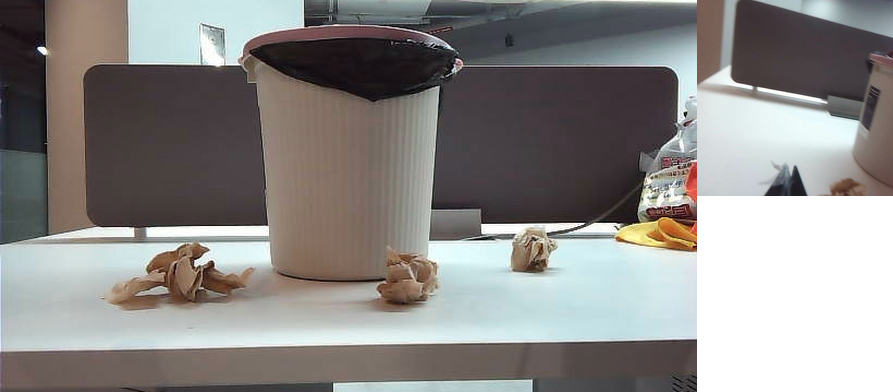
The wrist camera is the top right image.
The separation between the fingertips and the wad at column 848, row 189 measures 27 centimetres.
